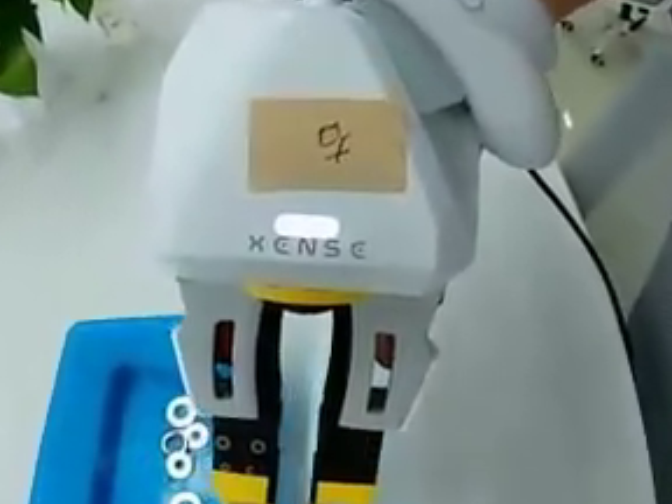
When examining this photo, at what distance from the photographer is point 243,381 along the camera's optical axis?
0.154m

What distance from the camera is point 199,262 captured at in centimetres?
8.2

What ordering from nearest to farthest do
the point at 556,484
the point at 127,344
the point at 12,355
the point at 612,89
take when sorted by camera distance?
the point at 556,484 < the point at 127,344 < the point at 12,355 < the point at 612,89

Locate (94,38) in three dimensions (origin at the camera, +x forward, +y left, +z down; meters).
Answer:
(0.686, 0.384, -0.358)

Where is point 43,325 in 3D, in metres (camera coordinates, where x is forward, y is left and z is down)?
(0.338, 0.230, 0.056)

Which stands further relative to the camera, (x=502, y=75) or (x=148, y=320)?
(x=148, y=320)

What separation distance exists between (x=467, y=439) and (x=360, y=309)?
159 mm

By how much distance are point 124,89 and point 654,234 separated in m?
0.588

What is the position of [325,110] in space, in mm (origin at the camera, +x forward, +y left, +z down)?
(79, 1, -23)

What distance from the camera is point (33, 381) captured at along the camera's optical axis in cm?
30.6

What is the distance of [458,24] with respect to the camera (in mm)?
78

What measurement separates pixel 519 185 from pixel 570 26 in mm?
2242

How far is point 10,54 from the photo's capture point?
1.359 feet

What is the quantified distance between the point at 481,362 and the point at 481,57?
0.803 feet

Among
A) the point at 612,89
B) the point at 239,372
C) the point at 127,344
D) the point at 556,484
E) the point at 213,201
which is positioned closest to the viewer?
the point at 213,201

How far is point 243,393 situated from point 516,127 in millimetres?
117

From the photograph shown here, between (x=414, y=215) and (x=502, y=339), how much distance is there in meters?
0.248

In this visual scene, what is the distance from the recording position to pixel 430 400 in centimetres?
28.0

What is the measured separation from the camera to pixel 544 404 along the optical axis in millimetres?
270

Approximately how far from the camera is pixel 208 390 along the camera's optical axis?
155 millimetres

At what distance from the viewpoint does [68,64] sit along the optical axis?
640 mm

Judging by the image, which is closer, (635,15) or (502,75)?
(502,75)

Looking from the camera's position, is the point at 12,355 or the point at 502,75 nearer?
the point at 502,75
